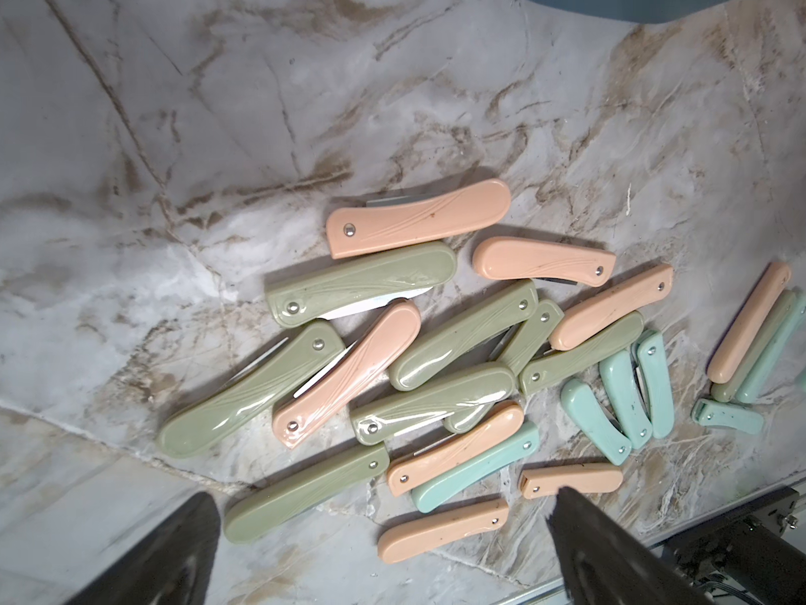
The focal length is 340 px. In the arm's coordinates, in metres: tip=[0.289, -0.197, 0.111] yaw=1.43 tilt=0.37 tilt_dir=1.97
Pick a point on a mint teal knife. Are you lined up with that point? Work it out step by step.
Mint teal knife: at (432, 492)
Going straight down, the gripper lands at: (330, 369)
Error right in the image ≈ 0.062 m
Error up in the image ≈ -0.089 m
Image right, in the arm's axes = (cos(yaw), sin(yaw)) = (cos(1.43), sin(1.43)) = (0.140, 0.990)
Image up, in the arm's axes = (-sin(yaw), cos(yaw)) = (-0.990, 0.140)
Move = error right · image right + error up · image up = 0.062 · (0.140, 0.990) + (-0.089) · (-0.990, 0.140) = (0.097, 0.049) m
New position = tip + move = (0.289, -0.197) + (0.097, 0.049) = (0.386, -0.148) m
Length of the move = √(0.097² + 0.049²) = 0.109 m
Lined up (within 0.02 m)? 0.109 ≥ 0.02, so no
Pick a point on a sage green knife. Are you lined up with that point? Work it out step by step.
Sage green knife: at (365, 282)
Going straight down, the gripper lands at: (330, 369)
Error right in the image ≈ 0.019 m
Error up in the image ≈ 0.043 m
Image right, in the arm's axes = (cos(yaw), sin(yaw)) = (cos(1.43), sin(1.43)) = (0.140, 0.990)
Image up, in the arm's axes = (-sin(yaw), cos(yaw)) = (-0.990, 0.140)
Move = error right · image right + error up · image up = 0.019 · (0.140, 0.990) + 0.043 · (-0.990, 0.140) = (-0.040, 0.025) m
New position = tip + move = (0.289, -0.197) + (-0.040, 0.025) = (0.249, -0.172) m
Length of the move = √((-0.040)² + 0.025²) = 0.047 m
Lined up (within 0.02 m)? 0.047 ≥ 0.02, so no
